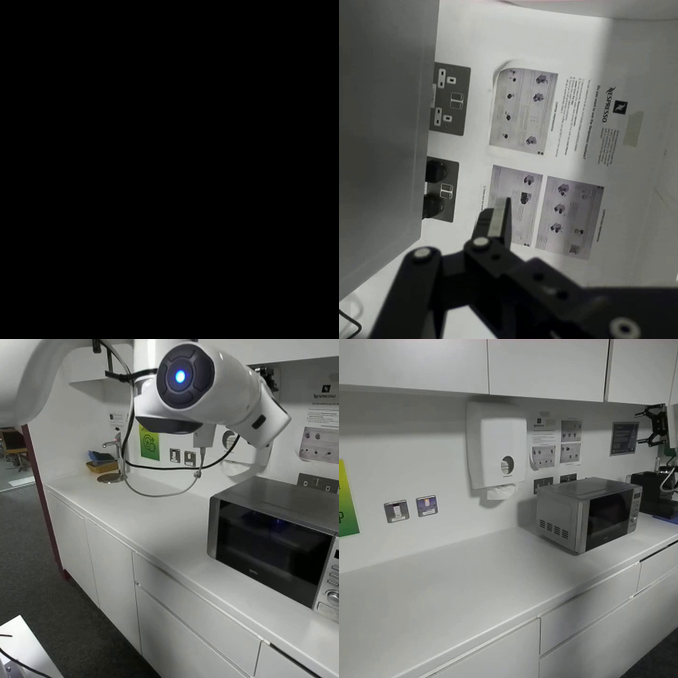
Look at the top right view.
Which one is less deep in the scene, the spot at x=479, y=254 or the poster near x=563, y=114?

the spot at x=479, y=254

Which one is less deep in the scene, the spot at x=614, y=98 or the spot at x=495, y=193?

the spot at x=614, y=98

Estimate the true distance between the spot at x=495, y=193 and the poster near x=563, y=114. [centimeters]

about 22.2 centimeters

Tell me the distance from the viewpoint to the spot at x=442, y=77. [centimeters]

about 73.9 centimeters

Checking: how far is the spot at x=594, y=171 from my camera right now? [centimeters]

about 68.9 centimeters

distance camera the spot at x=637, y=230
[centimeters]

about 69.1 centimeters

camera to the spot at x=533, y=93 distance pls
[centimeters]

about 69.2 centimeters

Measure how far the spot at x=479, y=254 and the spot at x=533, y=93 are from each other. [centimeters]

about 61.1 centimeters

